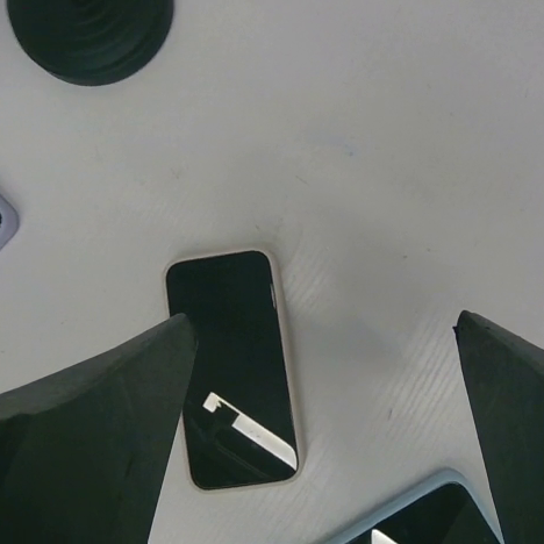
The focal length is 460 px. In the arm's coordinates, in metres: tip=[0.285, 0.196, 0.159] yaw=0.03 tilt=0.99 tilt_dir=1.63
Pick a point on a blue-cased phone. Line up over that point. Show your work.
Blue-cased phone: pixel (422, 524)
Where the gripper would land: (338, 321)
Offset right in the picture: about 0.052 m
Offset up in the picture: about -0.126 m
Picture right, in the arm's axes = (cos(yaw), sin(yaw)) = (cos(0.03), sin(0.03)) = (1.000, 0.030)
Picture up, in the arm's axes = (-sin(yaw), cos(yaw)) = (-0.030, 1.000)
Move = offset right * picture right + offset up * picture up = 0.052 * (1.000, 0.030) + (-0.126) * (-0.030, 1.000) = (0.056, -0.124) m
Goal = tip + move = (0.285, 0.196) + (0.056, -0.124) = (0.341, 0.072) m
Distance to move = sqrt(0.056^2 + (-0.124)^2) = 0.136 m
Lined up already (within 0.02 m)? 0.136 >= 0.02, so no
